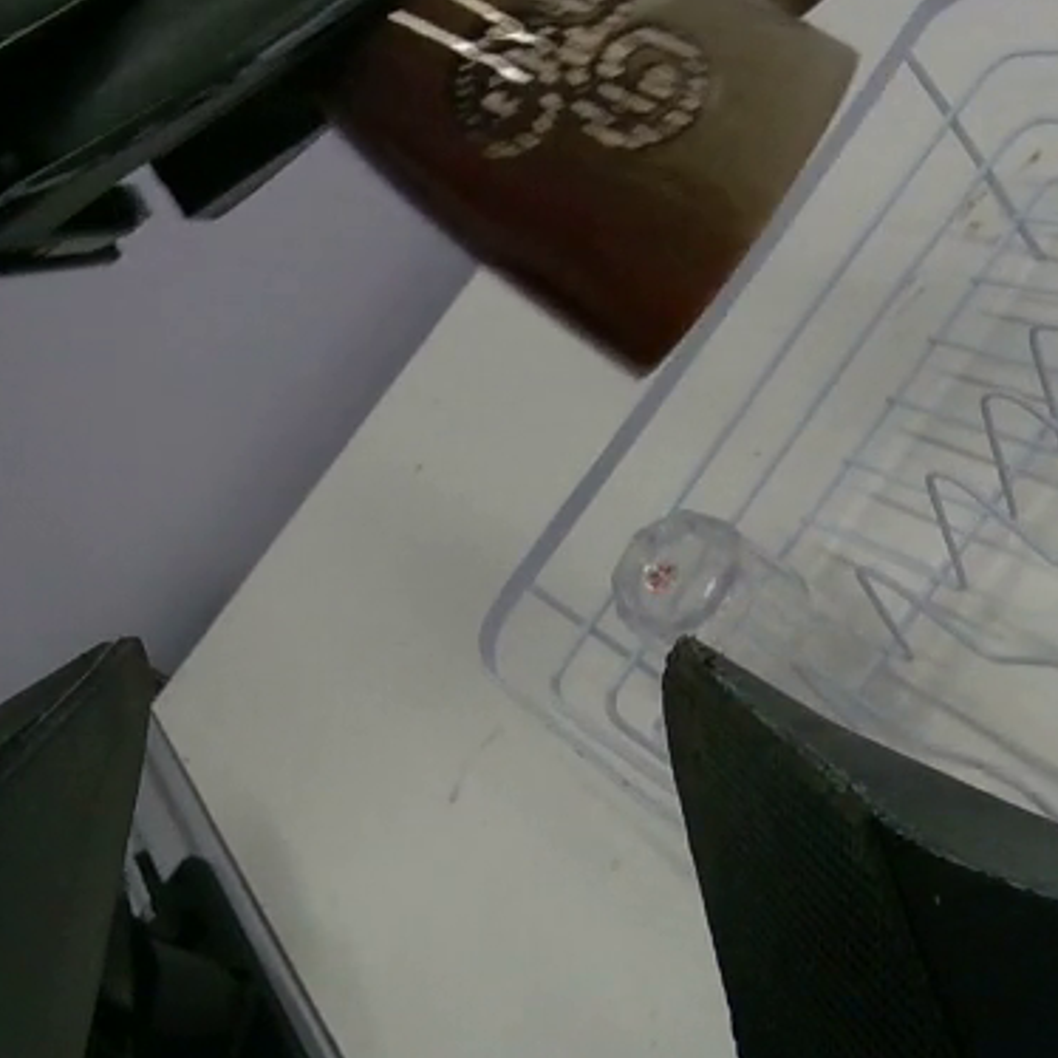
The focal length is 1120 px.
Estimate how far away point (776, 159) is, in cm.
17.3
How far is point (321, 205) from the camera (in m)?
0.698
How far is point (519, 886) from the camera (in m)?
0.467
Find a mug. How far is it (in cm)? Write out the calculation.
Pixel: (598, 100)
Opposite edges: (371, 29), (826, 123)
Size in the image = sqrt((826 - 371)^2 + (123 - 29)^2) = 465 px
True size ≈ 7.6 cm
Distance = focal length * true size / size in the image = 1120 * 7.6 / 465 = 18.3 cm
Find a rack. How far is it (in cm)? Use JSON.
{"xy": [1005, 434], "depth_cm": 42.2}
